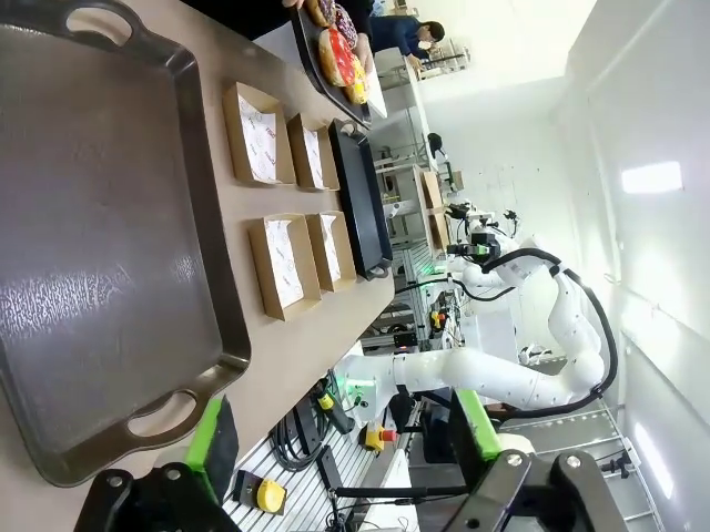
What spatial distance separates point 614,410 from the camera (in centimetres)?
368.6

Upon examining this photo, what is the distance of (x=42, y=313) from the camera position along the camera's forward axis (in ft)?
0.761

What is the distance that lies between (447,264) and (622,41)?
92.09 inches

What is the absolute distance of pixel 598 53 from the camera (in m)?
2.738

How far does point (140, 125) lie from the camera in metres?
0.351

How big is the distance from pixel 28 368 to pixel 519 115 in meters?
4.691

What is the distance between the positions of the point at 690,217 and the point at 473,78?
2.834 meters

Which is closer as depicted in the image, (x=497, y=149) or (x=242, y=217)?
(x=242, y=217)

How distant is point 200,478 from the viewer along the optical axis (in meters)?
0.087

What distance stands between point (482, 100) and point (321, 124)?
154.52 inches

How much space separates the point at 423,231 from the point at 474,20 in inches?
109.51

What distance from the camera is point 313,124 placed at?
2.602 feet

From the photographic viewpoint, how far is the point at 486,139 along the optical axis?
4.213 meters

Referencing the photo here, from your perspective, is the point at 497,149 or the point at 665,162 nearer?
the point at 665,162

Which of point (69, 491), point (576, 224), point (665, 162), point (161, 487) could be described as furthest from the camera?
point (576, 224)

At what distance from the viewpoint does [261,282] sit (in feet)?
1.744

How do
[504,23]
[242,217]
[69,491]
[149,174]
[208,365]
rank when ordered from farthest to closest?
[504,23] > [242,217] > [208,365] > [149,174] > [69,491]

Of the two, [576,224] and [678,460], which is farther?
[576,224]

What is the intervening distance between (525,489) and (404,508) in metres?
1.384

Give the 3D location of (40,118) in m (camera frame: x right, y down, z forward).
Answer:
(-0.254, -0.124, 0.237)

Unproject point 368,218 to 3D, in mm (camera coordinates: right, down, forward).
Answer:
(39, -138, 1050)

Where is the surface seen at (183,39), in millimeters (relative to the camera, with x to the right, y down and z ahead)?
(-220, -300, 427)

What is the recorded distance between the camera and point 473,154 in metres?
4.320
